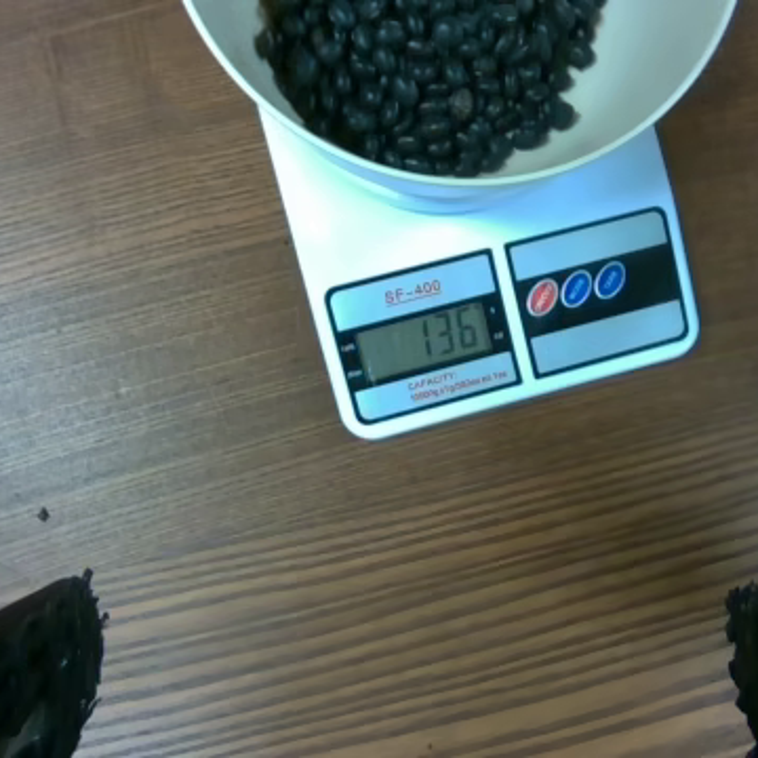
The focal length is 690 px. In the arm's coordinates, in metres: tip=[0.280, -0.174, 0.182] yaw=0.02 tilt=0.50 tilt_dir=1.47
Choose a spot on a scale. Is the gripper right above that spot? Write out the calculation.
Scale: pixel (485, 306)
Going straight down, the gripper lands at: (401, 478)
Offset right in the image ≈ 0.031 m
Offset up in the image ≈ 0.070 m
Image right, in the arm's axes = (cos(yaw), sin(yaw)) = (cos(0.02), sin(0.02)) = (1.000, 0.020)
Image up, in the arm's axes = (-sin(yaw), cos(yaw)) = (-0.020, 1.000)
Move = offset right · image right + offset up · image up = 0.031 · (1.000, 0.020) + 0.070 · (-0.020, 1.000) = (0.030, 0.071) m
Goal = tip + move = (0.280, -0.174) + (0.030, 0.071) = (0.310, -0.103) m
Length of the move = √(0.030² + 0.071²) = 0.077 m
Lined up (within 0.02 m)? 0.077 ≥ 0.02, so no
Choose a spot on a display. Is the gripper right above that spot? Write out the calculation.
Display: pixel (411, 346)
Going straight down, the gripper lands at: (401, 478)
Offset right in the image ≈ 0.003 m
Offset up in the image ≈ 0.054 m
Image right, in the arm's axes = (cos(yaw), sin(yaw)) = (cos(0.02), sin(0.02)) = (1.000, 0.020)
Image up, in the arm's axes = (-sin(yaw), cos(yaw)) = (-0.020, 1.000)
Move = offset right · image right + offset up · image up = 0.003 · (1.000, 0.020) + 0.054 · (-0.020, 1.000) = (0.002, 0.054) m
Goal = tip + move = (0.280, -0.174) + (0.002, 0.054) = (0.282, -0.120) m
Length of the move = √(0.002² + 0.054²) = 0.054 m
Lined up (within 0.02 m)? 0.054 ≥ 0.02, so no
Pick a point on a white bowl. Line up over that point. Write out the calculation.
White bowl: pixel (657, 38)
Going straight down, the gripper lands at: (401, 478)
Offset right in the image ≈ 0.080 m
Offset up in the image ≈ 0.150 m
Image right, in the arm's axes = (cos(yaw), sin(yaw)) = (cos(0.02), sin(0.02)) = (1.000, 0.020)
Image up, in the arm's axes = (-sin(yaw), cos(yaw)) = (-0.020, 1.000)
Move = offset right · image right + offset up · image up = 0.080 · (1.000, 0.020) + 0.150 · (-0.020, 1.000) = (0.077, 0.152) m
Goal = tip + move = (0.280, -0.174) + (0.077, 0.152) = (0.357, -0.022) m
Length of the move = √(0.077² + 0.152²) = 0.170 m
Lined up before the move (within 0.02 m)? 0.170 ≥ 0.02, so no
